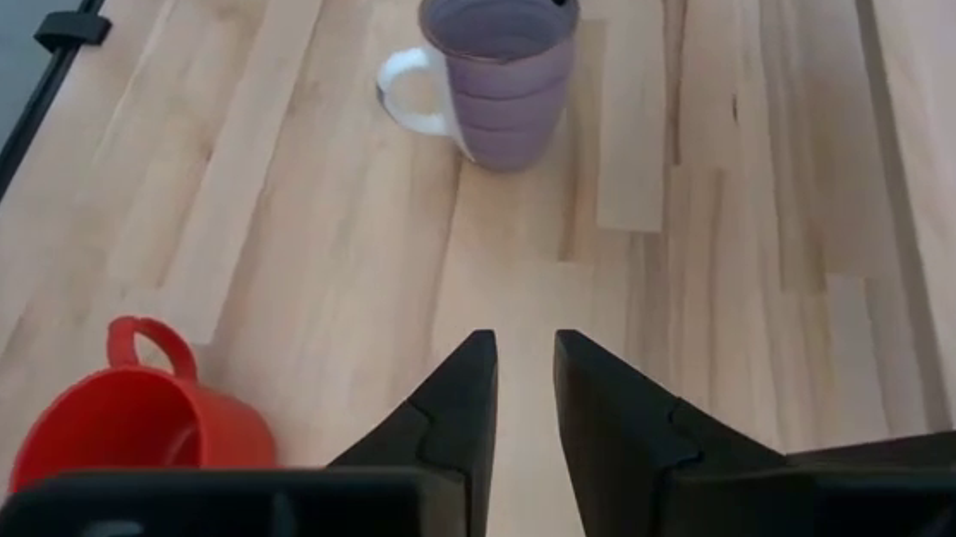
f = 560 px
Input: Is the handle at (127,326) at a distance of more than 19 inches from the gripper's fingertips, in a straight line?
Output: No.
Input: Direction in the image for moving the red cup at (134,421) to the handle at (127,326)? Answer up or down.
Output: Up.
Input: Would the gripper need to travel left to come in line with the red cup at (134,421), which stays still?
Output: Yes.
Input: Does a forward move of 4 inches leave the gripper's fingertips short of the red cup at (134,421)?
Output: Yes.
